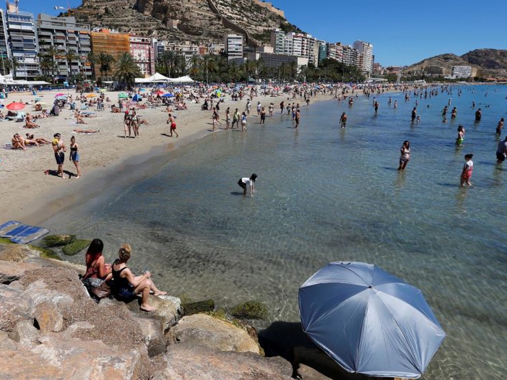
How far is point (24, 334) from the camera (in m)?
3.84
